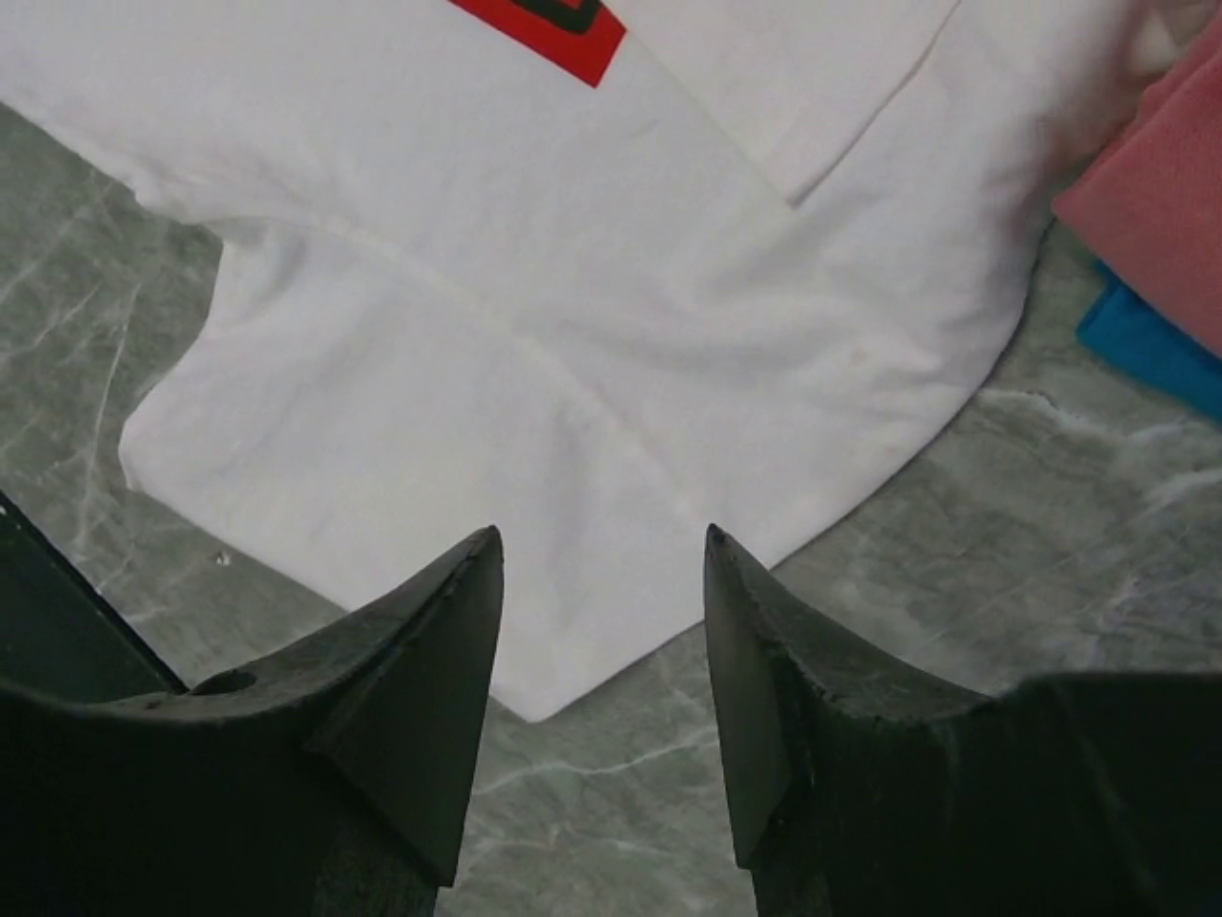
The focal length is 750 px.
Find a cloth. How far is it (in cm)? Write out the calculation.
Pixel: (524, 300)
Endpoints: (572, 75), (572, 700)
Apparent span = 700 - 75 = 625 px
True span: about 21.2 cm
Distance = focal length * true span / apparent span = 750 * 21.2 / 625 = 25.4 cm
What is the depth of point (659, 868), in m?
0.273
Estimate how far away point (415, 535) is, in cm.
28.7
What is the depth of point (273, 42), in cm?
26.8
